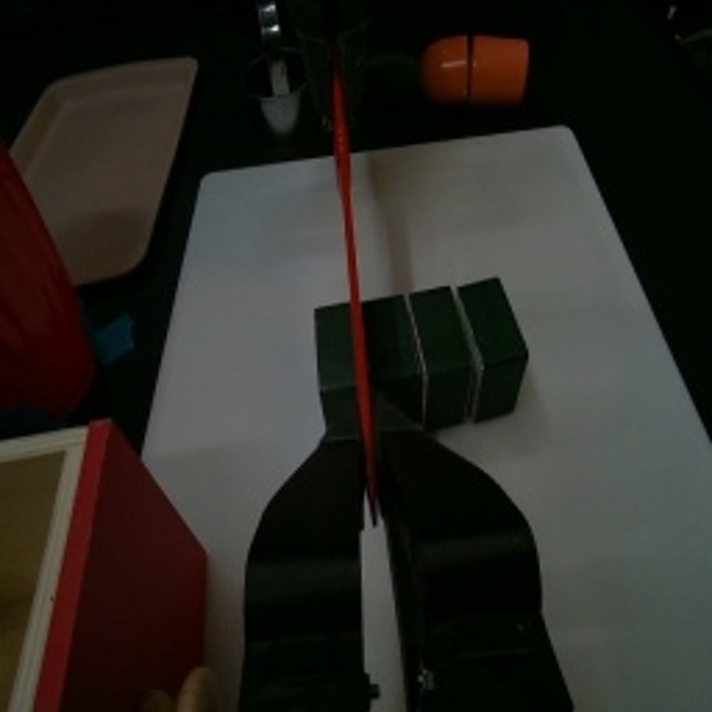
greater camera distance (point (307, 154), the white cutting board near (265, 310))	Point (307, 154)
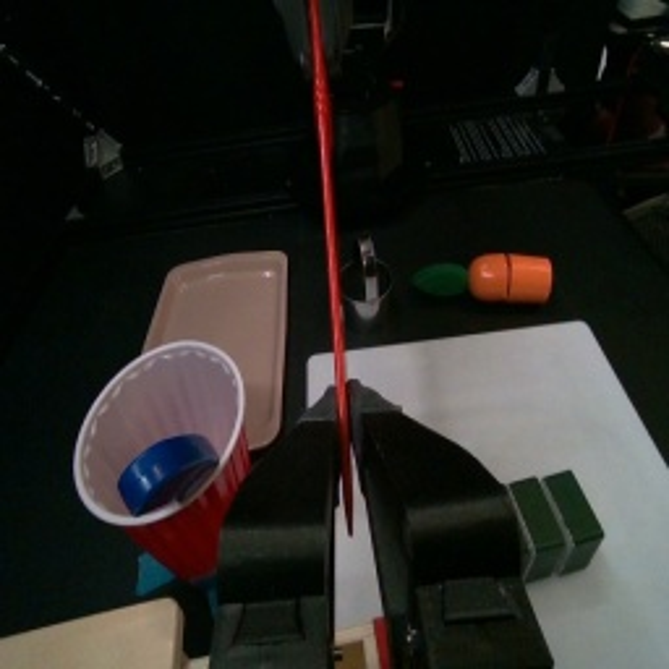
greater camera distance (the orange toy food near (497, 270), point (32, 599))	The orange toy food near (497, 270)
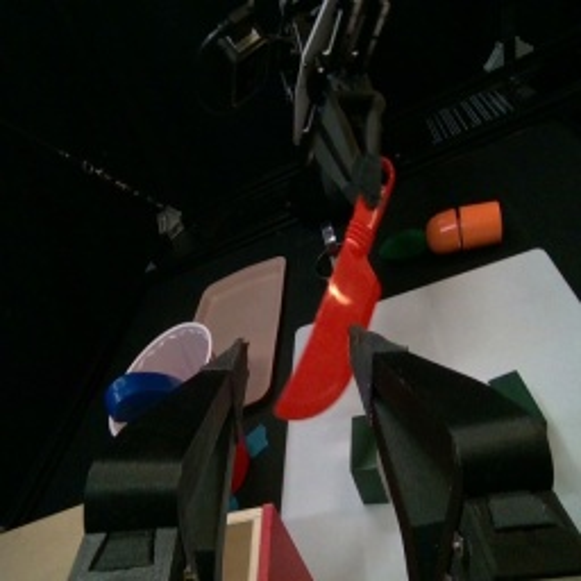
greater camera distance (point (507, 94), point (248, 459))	Point (507, 94)
